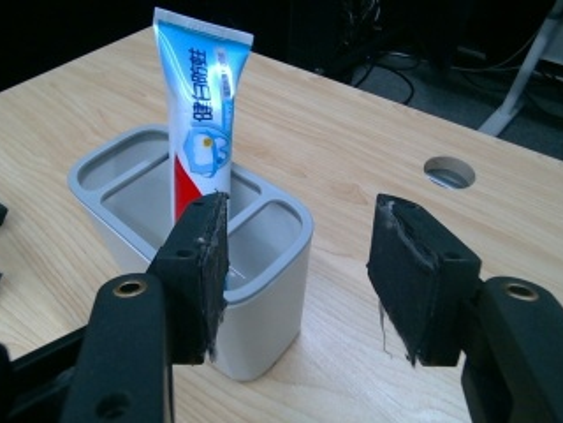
Q1. Tell me the distance from the camera to the spot at (384, 55). Give it in centimetres. Round it. Answer in JSON.
A1. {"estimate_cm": 190}

Q2. Guess how far the holder at (160, 177) is from the lens. Give it in centimetres. Round it. Answer in JSON.
A2. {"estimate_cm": 25}

Q3. whats closer to the camera the spot at (145, 319) or the tube at (199, 106)
Answer in JSON.
A3. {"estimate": "spot at (145, 319)"}

Q4. What is the depth value of the spot at (424, 200), in centimetres? Round it. Answer in JSON.
A4. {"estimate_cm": 36}

Q5. Distance, the spot at (424, 200) to the spot at (120, 240), in centimetres? Round it. Answer in JSON.
A5. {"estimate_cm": 28}

Q6. Of the spot at (551, 148) and the spot at (277, 57), which lies nearer to the camera? Answer in JSON.
A6. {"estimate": "spot at (551, 148)"}

